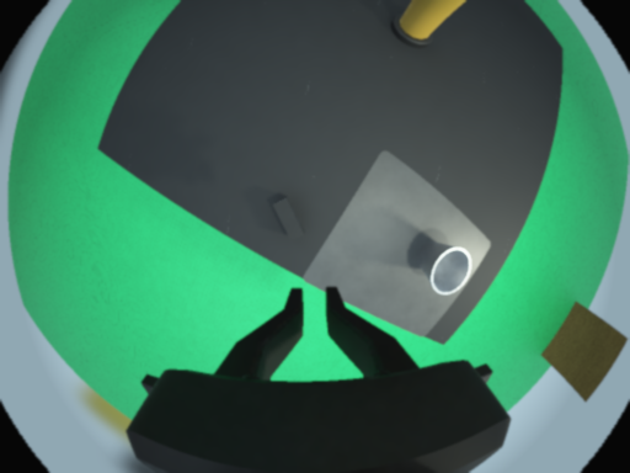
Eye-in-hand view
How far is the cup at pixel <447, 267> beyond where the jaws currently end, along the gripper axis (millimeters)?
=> 232 millimeters.
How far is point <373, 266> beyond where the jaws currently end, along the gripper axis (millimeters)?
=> 263 millimeters.
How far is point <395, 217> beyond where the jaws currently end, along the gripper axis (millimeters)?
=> 261 millimeters.
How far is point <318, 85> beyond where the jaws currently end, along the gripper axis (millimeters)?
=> 257 millimeters.
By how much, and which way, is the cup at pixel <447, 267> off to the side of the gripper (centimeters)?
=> 26.4 centimeters right.
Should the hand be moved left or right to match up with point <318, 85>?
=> Right.
